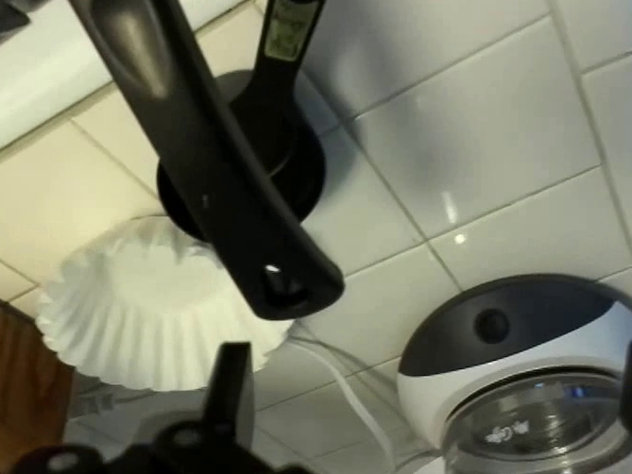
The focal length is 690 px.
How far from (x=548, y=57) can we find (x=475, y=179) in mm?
81

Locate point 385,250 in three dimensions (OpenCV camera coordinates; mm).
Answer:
(44, 9, 435)

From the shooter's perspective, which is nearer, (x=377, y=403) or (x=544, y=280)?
(x=544, y=280)

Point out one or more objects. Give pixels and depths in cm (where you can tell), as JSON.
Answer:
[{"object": "small black measuring cup", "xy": [302, 171], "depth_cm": 32.5}, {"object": "glass carafe", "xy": [534, 418]}]

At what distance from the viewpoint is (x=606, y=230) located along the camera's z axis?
438 mm

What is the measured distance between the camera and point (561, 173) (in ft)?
1.305

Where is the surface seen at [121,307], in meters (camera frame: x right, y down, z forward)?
(-0.119, 0.044, 0.423)

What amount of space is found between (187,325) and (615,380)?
291 millimetres

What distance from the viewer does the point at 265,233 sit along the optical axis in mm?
219

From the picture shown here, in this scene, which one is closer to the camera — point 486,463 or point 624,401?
point 624,401

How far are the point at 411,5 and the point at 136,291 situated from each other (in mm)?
232

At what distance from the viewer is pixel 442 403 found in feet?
1.601

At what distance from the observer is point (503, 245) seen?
44.0 cm

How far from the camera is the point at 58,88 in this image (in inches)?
12.79

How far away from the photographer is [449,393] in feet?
1.579

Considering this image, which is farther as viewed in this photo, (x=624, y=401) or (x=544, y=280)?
(x=544, y=280)

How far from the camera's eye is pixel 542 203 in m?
0.415

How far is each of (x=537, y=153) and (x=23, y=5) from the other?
0.867 feet
